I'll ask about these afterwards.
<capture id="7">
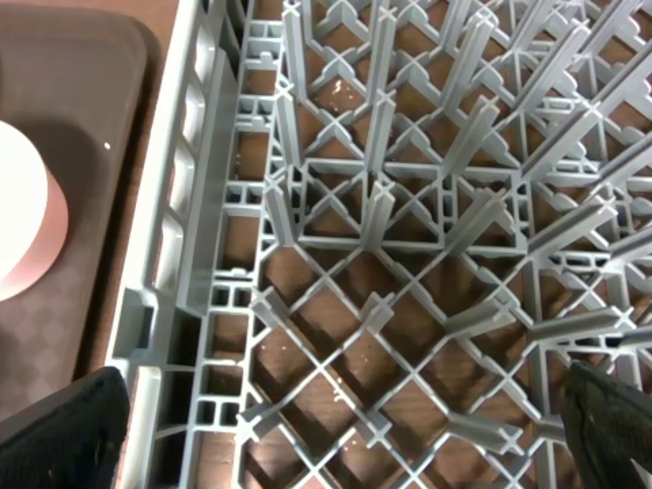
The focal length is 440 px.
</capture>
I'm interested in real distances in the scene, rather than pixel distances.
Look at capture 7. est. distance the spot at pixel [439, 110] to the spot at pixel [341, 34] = 10.2 cm.
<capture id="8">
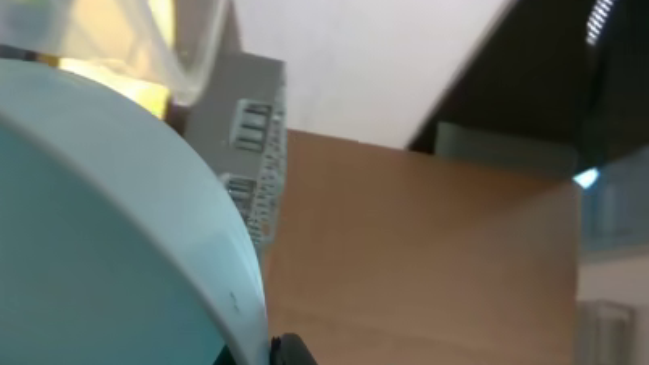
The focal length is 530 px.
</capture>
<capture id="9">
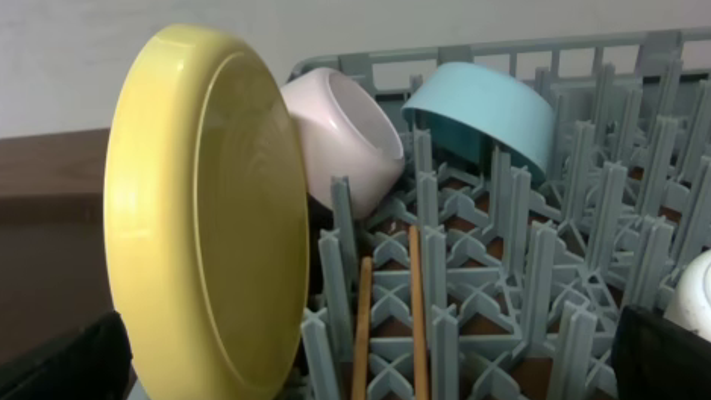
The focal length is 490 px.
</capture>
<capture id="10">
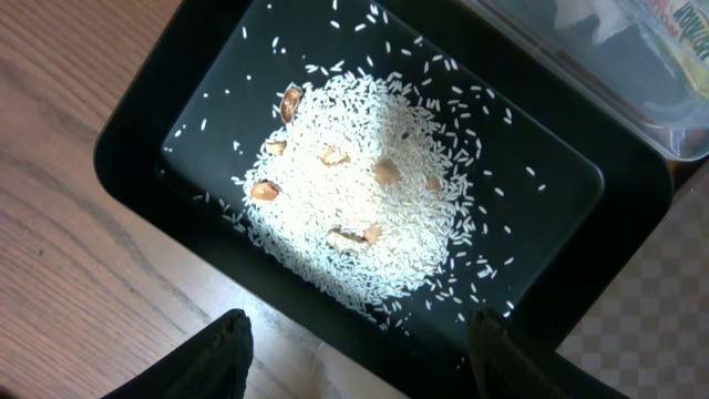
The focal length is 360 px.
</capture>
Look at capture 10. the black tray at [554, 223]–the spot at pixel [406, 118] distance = 11.8 cm.
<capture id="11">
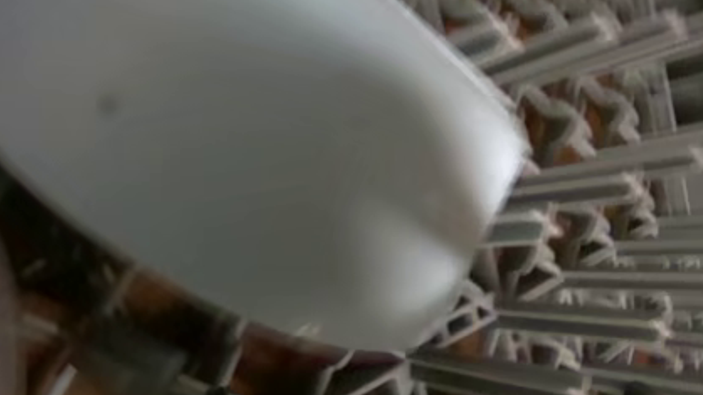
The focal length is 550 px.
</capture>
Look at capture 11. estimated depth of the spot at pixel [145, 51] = 8.3 cm.
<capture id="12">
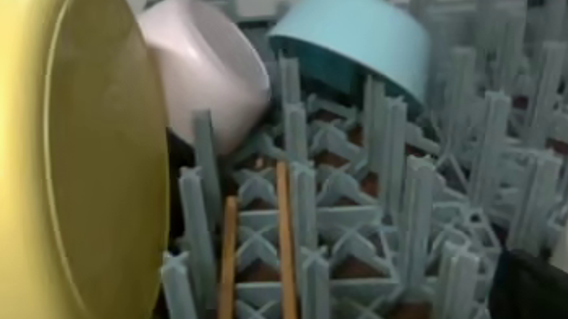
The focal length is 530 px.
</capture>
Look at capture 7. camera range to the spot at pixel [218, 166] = 27.8 cm.
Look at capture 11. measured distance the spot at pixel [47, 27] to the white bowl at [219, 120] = 2.6 cm.
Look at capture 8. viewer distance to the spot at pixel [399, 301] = 115.1 cm.
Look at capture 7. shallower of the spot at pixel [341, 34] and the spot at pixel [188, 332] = The spot at pixel [188, 332].
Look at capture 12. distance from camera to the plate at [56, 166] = 16.1 cm.
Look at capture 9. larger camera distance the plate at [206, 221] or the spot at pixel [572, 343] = The spot at pixel [572, 343].
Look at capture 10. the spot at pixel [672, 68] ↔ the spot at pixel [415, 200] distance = 16.6 cm.
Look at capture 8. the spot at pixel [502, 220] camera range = 119.1 cm.
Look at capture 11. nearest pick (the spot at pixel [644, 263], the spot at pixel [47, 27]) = The spot at pixel [47, 27].
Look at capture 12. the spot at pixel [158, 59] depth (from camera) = 31.2 cm.
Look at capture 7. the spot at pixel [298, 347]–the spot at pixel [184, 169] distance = 12.7 cm.
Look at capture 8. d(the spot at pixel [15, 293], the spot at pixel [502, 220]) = 115.6 cm.
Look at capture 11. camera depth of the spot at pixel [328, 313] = 9.8 cm.
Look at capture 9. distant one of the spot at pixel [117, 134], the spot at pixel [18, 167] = The spot at pixel [18, 167].
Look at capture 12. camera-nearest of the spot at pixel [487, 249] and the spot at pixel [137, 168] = The spot at pixel [137, 168].
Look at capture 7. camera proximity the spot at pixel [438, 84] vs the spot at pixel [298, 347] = The spot at pixel [298, 347].
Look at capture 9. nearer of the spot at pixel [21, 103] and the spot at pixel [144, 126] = The spot at pixel [144, 126].
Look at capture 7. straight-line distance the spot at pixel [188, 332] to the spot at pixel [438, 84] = 24.6 cm.
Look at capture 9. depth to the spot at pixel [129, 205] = 15.6 cm.
